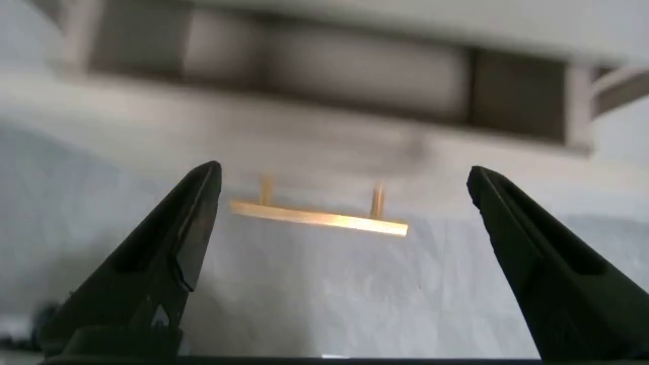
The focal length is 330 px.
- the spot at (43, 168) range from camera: 69.6 cm.
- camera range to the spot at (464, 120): 37.2 cm.
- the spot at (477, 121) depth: 35.1 cm.
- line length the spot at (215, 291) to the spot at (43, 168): 45.8 cm.
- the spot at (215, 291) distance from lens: 66.4 cm.
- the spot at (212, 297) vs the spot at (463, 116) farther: The spot at (212, 297).
